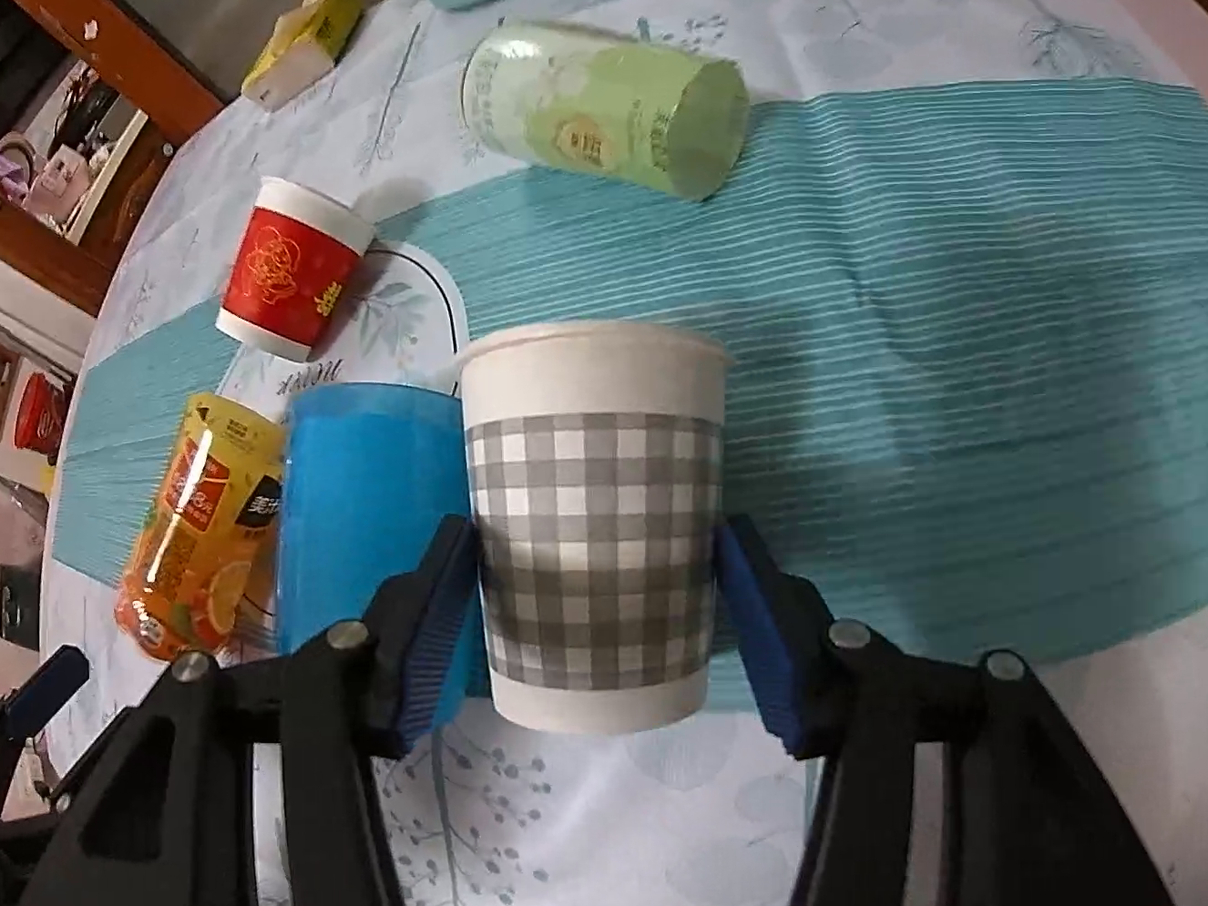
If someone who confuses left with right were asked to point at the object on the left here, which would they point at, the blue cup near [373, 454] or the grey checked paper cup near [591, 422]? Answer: the grey checked paper cup
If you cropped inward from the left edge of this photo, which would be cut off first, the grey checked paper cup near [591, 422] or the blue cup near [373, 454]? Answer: the blue cup
